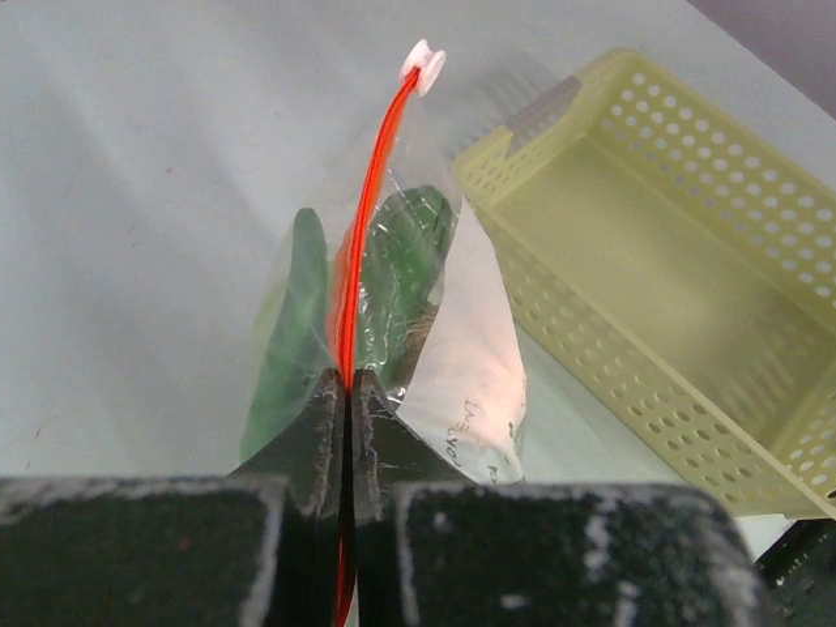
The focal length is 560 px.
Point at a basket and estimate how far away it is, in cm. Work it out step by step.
Pixel: (706, 281)
Endpoints: (611, 409), (790, 161)
Apparent size = √((790 − 611)² + (409 − 161)²) = 306 px
Actual size ≈ 22.2 cm
Depth = focal length × actual size ÷ apparent size = 560 × 22.2 ÷ 306 = 40.6 cm
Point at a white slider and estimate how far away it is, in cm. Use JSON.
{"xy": [429, 68], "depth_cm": 18.6}
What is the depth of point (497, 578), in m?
0.031
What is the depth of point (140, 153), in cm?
44.3
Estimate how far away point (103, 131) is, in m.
0.448
